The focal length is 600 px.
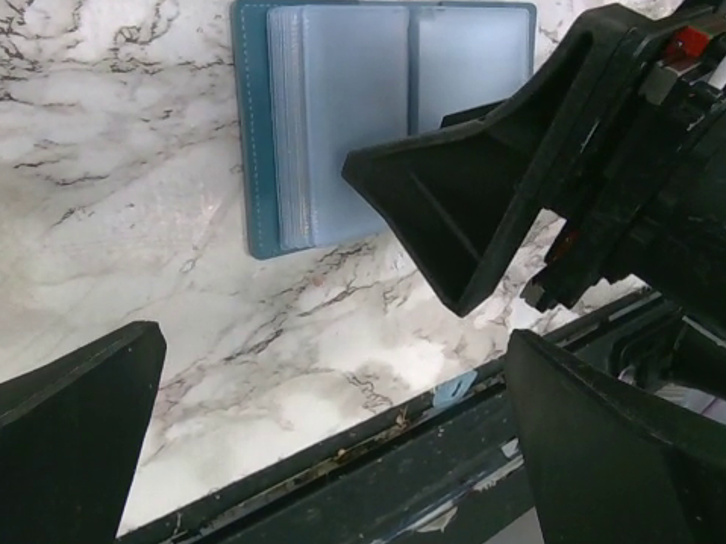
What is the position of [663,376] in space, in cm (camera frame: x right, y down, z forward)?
(26.3, 9.2, 52.3)

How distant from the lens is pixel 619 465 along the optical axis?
0.280 feet

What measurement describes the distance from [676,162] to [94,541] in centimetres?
17.0

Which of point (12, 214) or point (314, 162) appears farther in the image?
point (314, 162)

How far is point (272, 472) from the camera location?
0.30 metres

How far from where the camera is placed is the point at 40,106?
0.19 meters

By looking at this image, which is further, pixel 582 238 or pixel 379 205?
pixel 379 205

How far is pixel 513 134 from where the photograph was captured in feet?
0.57

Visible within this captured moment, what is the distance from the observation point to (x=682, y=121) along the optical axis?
152 mm

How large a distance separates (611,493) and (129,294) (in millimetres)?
192

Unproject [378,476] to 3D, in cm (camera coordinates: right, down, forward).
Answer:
(0.9, 12.1, 35.2)

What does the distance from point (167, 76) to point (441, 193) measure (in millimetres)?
108

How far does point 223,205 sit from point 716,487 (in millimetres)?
209

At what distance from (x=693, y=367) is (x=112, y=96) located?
495 mm

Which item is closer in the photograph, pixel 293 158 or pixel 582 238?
pixel 582 238

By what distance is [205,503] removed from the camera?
28.3 centimetres

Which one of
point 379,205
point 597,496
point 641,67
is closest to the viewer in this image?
point 597,496

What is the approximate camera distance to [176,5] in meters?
0.21

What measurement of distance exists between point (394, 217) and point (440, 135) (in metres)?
0.04

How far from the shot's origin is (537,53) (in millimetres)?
330

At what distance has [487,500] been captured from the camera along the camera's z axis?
16.70 inches

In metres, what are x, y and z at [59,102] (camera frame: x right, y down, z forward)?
(-0.102, -0.057, 0.196)

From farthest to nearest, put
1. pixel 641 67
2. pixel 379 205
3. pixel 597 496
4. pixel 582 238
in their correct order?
pixel 379 205 → pixel 582 238 → pixel 641 67 → pixel 597 496
